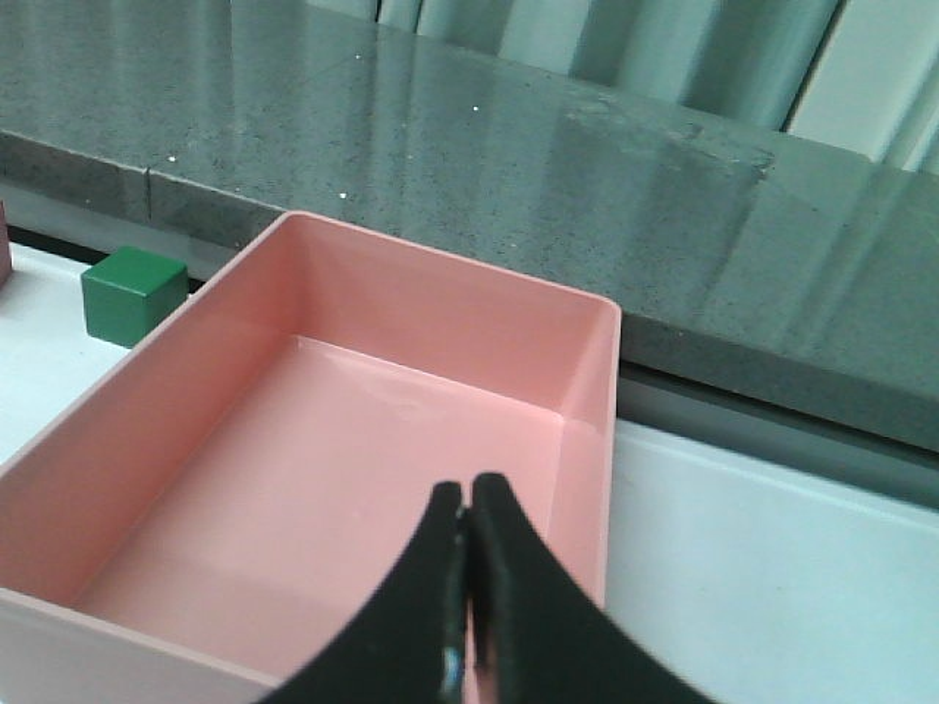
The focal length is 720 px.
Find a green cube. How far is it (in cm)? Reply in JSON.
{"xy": [135, 286], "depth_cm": 48.2}
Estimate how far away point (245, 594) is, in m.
0.364
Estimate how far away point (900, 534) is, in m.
0.510
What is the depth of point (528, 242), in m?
0.561
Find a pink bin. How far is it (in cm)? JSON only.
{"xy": [216, 506], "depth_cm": 40.5}
